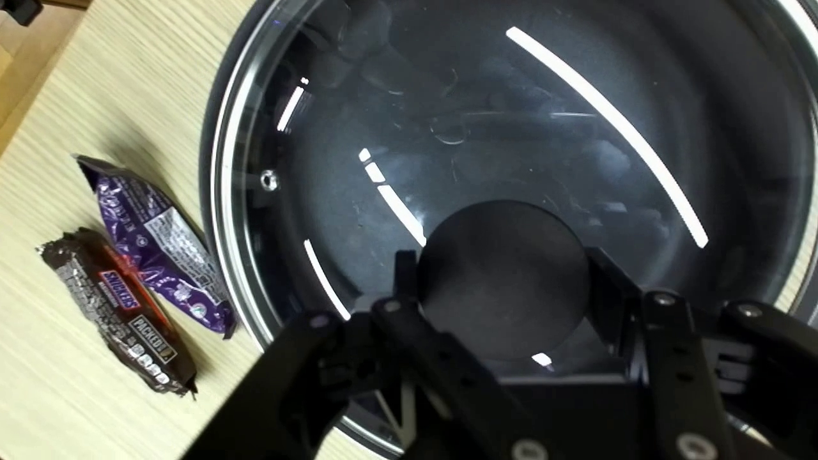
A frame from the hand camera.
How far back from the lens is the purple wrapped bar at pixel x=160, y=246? 0.289 metres
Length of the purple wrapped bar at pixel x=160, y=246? 0.131 metres
